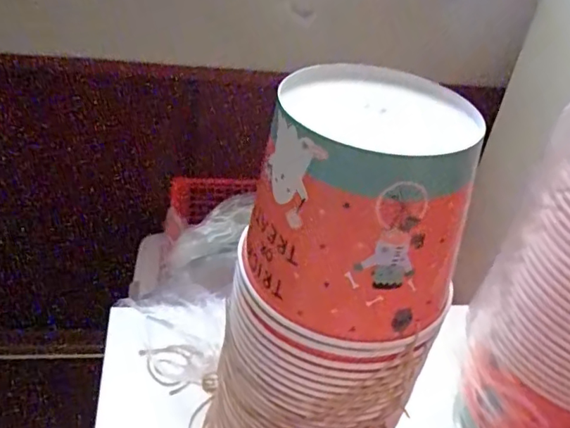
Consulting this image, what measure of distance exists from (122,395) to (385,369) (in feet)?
1.042

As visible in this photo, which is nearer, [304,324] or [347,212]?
[347,212]

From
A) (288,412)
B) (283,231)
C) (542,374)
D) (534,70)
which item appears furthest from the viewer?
(534,70)

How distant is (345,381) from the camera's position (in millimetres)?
382

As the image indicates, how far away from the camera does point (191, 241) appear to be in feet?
2.698

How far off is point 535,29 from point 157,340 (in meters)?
0.859

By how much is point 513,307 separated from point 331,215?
0.868ft

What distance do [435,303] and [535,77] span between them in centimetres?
83.4

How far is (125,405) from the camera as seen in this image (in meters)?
0.562

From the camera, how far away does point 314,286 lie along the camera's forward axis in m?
0.354

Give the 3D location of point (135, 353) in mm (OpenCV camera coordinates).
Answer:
(-166, 154, 610)

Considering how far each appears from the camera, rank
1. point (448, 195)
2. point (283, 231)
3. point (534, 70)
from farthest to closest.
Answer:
point (534, 70) > point (283, 231) > point (448, 195)

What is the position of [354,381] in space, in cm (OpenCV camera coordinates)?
(4.8, 11.6, 38.1)

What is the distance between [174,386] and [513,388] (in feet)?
1.111

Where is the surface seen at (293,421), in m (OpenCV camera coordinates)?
(0.007, 0.156, 0.413)

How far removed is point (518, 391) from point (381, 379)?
0.656ft

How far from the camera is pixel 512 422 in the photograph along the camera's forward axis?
1.706 feet

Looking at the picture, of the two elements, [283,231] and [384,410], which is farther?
[384,410]

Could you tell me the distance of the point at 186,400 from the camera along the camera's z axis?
571 mm

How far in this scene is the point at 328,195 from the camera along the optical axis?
12.82 inches

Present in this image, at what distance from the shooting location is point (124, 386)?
22.94 inches

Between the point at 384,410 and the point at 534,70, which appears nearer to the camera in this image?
the point at 384,410

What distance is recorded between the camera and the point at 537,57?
40.55 inches
